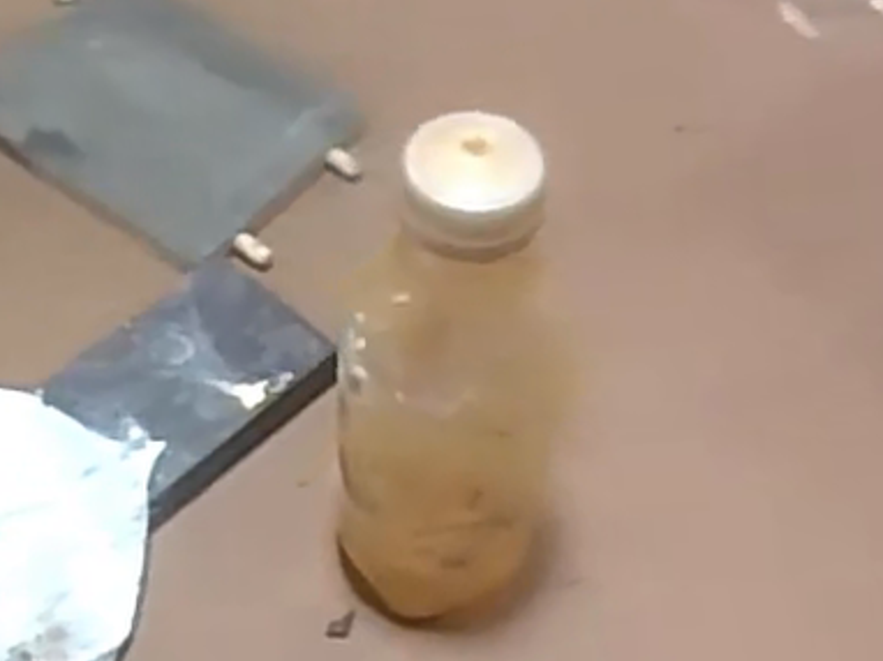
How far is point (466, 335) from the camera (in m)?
0.45
